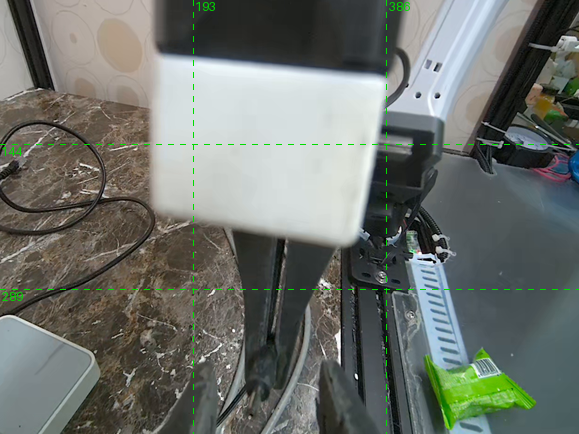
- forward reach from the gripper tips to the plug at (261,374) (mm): 8
